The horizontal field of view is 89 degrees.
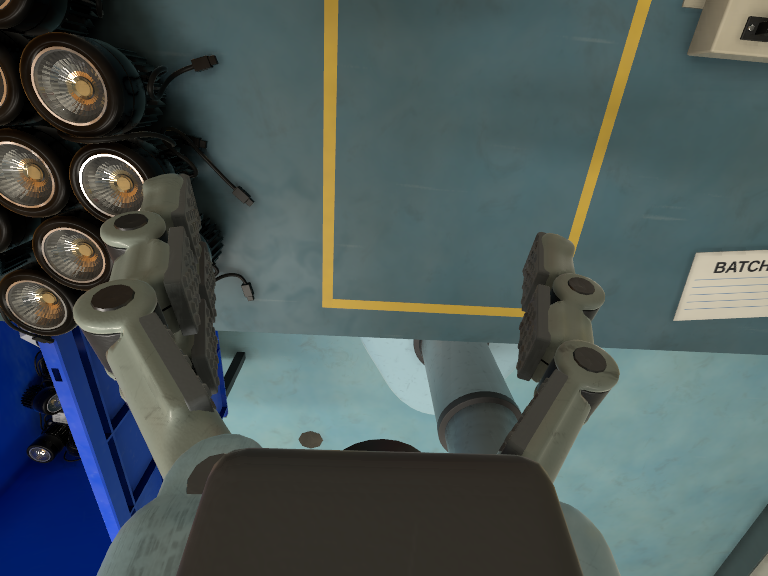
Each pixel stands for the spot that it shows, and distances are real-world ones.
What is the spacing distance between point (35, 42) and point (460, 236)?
1.057 feet

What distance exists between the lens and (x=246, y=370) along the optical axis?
1.357 meters

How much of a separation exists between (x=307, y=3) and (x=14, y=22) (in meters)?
0.177

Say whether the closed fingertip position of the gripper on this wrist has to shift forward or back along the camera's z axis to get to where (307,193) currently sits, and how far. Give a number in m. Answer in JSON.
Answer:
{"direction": "forward", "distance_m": 0.200}

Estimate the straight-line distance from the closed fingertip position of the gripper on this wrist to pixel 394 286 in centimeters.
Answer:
24.3

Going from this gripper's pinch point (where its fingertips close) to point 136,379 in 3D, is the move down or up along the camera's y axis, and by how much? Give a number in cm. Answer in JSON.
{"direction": "down", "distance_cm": 3.4}

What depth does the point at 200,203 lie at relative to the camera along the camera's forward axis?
0.345 meters

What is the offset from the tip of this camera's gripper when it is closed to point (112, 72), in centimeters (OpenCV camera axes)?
(-16.1, -11.5, 9.6)

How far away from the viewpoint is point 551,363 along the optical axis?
10.1 cm

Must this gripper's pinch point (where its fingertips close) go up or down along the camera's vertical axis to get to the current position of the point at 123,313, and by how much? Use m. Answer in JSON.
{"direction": "down", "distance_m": 0.022}

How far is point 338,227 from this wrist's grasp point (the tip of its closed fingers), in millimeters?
220

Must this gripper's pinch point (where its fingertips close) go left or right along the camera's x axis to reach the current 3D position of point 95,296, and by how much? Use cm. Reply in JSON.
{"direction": "left", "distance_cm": 5.4}

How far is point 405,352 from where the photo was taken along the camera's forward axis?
3.381 ft

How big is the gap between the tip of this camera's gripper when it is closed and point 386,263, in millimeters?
231

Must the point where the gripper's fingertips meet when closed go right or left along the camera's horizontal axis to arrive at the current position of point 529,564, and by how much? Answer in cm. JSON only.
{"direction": "right", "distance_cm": 1.6}

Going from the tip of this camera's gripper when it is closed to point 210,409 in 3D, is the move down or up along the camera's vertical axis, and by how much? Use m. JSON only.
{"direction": "down", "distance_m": 0.038}

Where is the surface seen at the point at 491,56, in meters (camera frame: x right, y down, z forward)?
(0.083, -0.178, 0.303)

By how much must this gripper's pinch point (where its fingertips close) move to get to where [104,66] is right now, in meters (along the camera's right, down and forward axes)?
(-0.164, -0.117, 0.093)

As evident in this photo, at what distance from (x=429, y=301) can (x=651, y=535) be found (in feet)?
7.260

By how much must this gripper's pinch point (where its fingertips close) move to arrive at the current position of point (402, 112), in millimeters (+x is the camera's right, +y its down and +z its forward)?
(20, -125, 174)
